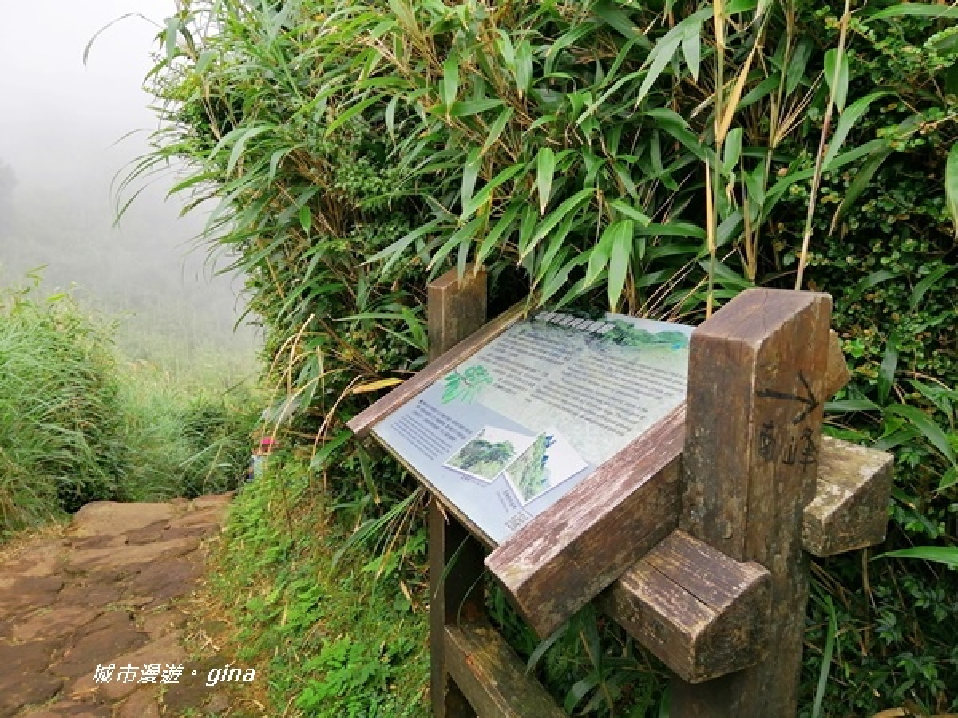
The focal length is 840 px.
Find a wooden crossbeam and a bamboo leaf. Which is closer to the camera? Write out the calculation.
Wooden crossbeam: at (693, 608), depth ~ 113.9 cm
Bamboo leaf: at (669, 50), depth ~ 152.9 cm
Comparison: 113.9 < 152.9
Answer: wooden crossbeam
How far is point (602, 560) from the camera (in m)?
1.21
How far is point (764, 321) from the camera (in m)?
1.14
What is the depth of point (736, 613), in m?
1.14
